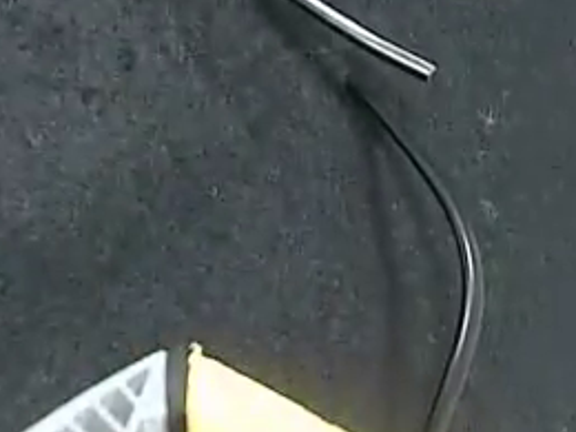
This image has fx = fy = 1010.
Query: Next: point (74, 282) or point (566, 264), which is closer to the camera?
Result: Point (74, 282).
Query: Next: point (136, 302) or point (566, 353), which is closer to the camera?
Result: Point (136, 302).
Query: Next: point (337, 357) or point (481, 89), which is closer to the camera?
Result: Point (337, 357).
